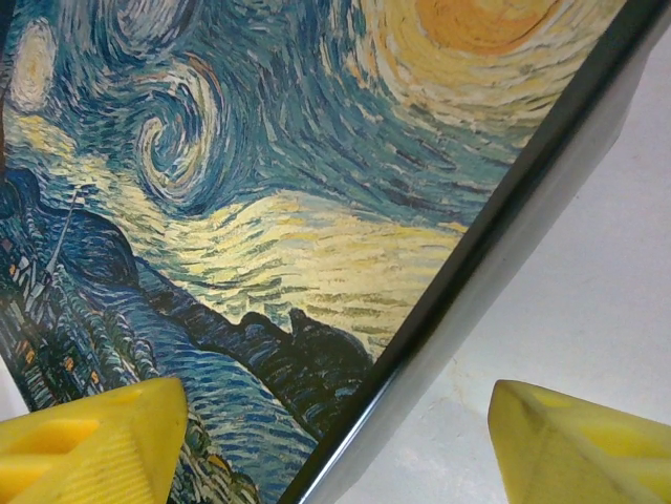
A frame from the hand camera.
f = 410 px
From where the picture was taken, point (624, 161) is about 12.4 cm away.
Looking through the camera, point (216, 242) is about 9.5 cm away.
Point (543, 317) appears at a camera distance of 13.3 cm.
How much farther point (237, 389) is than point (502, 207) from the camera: 2.4 cm.
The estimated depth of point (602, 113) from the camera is 7.0 cm.
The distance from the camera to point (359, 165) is 7.7 cm.
